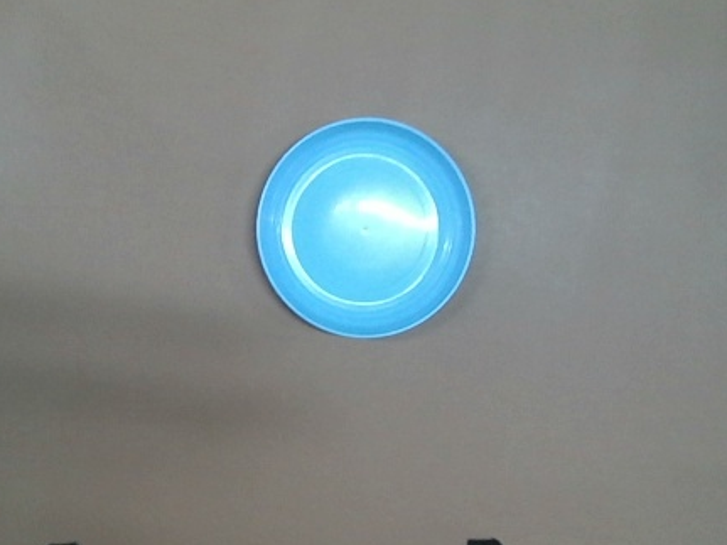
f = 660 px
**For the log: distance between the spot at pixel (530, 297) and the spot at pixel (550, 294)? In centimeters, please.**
1.9 centimetres

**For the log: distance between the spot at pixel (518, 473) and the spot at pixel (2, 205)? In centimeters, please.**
55.8 centimetres

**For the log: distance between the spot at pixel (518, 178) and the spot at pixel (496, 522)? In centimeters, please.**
33.4 centimetres

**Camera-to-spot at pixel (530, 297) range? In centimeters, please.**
63.2 centimetres

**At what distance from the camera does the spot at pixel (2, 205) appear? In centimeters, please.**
59.6 centimetres

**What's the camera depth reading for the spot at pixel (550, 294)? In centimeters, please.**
63.3 centimetres

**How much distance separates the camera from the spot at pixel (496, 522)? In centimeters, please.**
63.7 centimetres

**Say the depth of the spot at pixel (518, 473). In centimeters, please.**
63.7 centimetres

